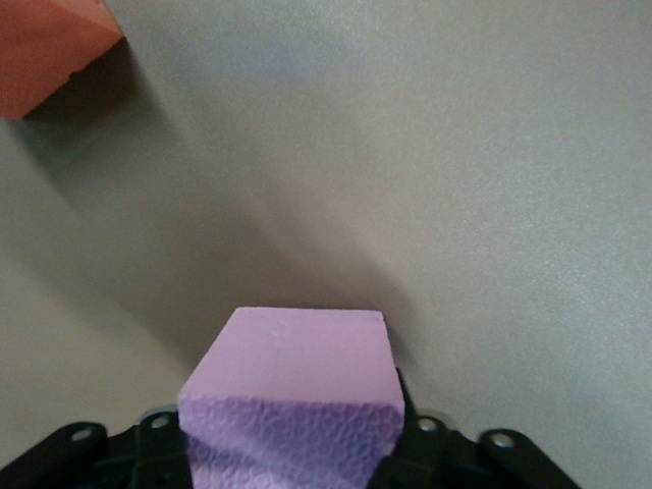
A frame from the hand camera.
Q1. I need to know which is nearer the camera, the pink block at column 295, row 392 or the orange block at column 46, row 46.
A1. The pink block

Q2. Which sits further from the lens, the surface at column 126, row 337 or the surface at column 600, row 365?
A2. The surface at column 126, row 337

Q3. How far does the surface at column 596, row 76 lie from the point of view of this shot? Roughly is fine. Write numbers in words.
A3. Thirteen centimetres

Q4. From where the camera sits, does the surface at column 164, row 394 lie nearer than the surface at column 210, row 71? Reply YES or NO.
A4. NO

Q5. how far away is the surface at column 131, row 229 from the camera in this shot
Roughly is fine. Write numbers in words.
A5. Seventeen centimetres

